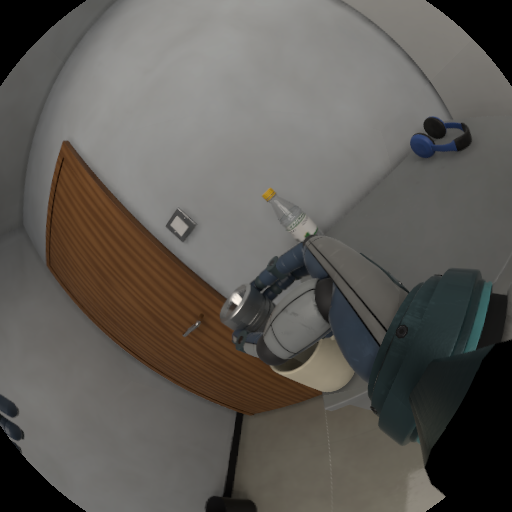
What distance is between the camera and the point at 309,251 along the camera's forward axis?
109mm

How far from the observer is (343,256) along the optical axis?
0.084 meters

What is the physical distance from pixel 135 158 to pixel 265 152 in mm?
442

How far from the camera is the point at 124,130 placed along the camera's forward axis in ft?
1.416

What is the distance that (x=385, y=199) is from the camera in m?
0.378

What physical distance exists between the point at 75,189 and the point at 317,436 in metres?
1.869

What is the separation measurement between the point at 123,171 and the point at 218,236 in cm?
44.0

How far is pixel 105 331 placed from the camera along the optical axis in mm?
881

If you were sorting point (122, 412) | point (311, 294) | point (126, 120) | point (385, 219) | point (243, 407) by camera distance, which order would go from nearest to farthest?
point (311, 294), point (385, 219), point (126, 120), point (122, 412), point (243, 407)

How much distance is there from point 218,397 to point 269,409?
1.414ft

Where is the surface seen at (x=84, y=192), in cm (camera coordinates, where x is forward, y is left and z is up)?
(50.9, 72.4, 26.8)

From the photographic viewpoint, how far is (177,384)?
1041 mm

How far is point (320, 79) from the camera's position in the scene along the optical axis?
341 millimetres

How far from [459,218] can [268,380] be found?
1.090 metres

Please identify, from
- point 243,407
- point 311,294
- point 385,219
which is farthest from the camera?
point 243,407

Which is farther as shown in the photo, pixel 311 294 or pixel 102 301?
pixel 102 301

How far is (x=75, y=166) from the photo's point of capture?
44.9 centimetres

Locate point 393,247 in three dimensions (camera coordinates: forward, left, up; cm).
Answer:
(27.1, -24.9, 1.5)

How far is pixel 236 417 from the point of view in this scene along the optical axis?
3.972 ft

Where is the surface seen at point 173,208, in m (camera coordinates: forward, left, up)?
(0.548, 0.269, 0.155)

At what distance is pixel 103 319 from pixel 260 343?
1261mm

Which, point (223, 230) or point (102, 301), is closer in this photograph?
point (223, 230)

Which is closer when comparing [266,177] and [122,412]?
[266,177]
